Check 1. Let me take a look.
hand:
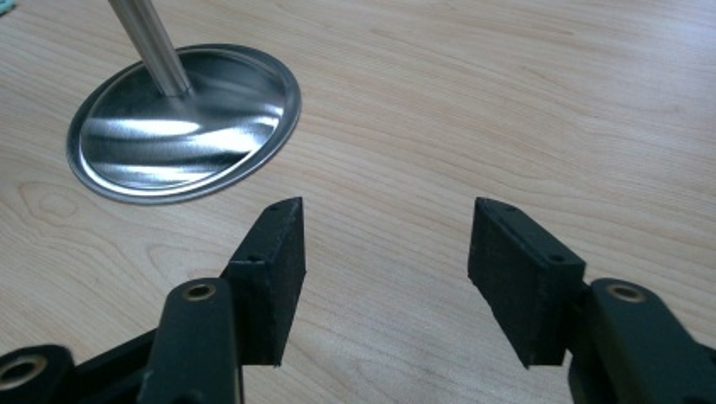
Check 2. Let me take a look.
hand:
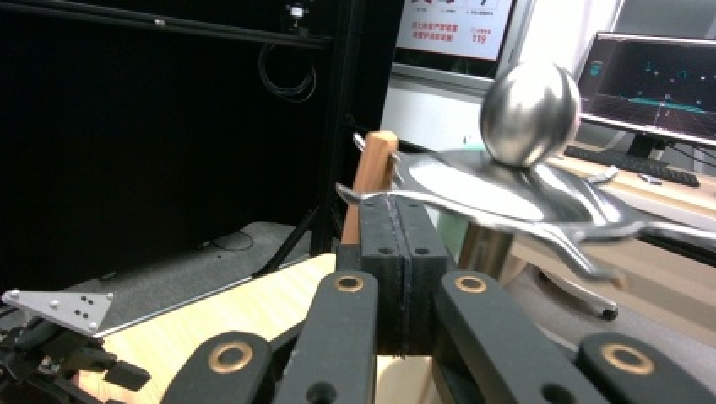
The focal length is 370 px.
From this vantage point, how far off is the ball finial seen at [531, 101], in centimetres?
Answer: 11.7
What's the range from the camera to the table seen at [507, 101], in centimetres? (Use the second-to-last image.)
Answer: 23.5
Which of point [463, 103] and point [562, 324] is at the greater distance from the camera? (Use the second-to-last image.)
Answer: point [463, 103]
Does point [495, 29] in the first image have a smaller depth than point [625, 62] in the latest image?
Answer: Yes.
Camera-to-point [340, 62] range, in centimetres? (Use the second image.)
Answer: 146.4
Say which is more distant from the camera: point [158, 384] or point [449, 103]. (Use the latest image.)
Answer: point [449, 103]
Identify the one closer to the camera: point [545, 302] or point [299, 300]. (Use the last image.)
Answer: point [299, 300]
